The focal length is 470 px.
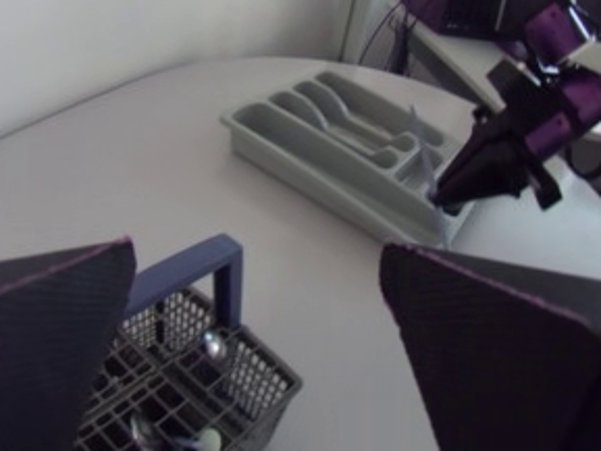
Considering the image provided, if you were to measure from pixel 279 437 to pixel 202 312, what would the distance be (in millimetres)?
147

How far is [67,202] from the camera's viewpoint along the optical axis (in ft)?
1.785

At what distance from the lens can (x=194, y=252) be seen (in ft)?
0.834

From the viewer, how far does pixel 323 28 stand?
4.429 feet

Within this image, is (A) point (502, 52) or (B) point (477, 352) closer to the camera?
(B) point (477, 352)

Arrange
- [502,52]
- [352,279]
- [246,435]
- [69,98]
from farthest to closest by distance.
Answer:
[502,52] → [69,98] → [352,279] → [246,435]

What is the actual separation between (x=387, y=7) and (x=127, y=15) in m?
1.061

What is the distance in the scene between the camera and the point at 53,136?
0.631m

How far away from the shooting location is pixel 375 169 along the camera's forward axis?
0.638 m

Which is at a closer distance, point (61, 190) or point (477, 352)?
point (477, 352)

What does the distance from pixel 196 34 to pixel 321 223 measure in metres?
0.538

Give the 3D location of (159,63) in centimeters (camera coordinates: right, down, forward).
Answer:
(-27.6, -31.2, 85.1)

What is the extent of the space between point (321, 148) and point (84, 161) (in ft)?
1.114

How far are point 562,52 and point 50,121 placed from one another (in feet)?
2.296

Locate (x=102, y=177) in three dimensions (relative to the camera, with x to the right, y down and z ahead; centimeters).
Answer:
(-26.3, -5.8, 58.9)

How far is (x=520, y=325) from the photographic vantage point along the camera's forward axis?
2.45 inches

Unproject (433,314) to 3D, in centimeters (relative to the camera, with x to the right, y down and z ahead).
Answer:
(2.5, 1.8, 8.7)

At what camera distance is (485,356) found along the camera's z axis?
2.77 inches

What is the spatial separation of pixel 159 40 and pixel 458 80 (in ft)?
2.716

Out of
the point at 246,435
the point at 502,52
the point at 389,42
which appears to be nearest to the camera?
the point at 246,435

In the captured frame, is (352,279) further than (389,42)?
No

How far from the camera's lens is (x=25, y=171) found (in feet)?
1.853

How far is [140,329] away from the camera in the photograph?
1.040 feet
